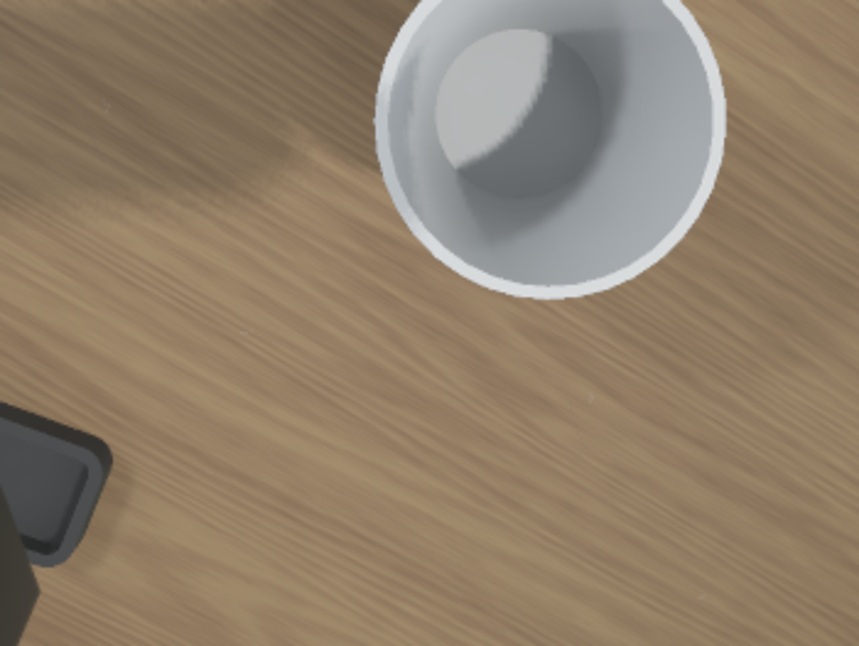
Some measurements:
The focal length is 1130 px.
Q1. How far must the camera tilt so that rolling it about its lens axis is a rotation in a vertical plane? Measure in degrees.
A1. Approx. 78 deg

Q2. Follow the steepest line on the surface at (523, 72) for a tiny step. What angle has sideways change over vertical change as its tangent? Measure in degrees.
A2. Approx. 90 deg

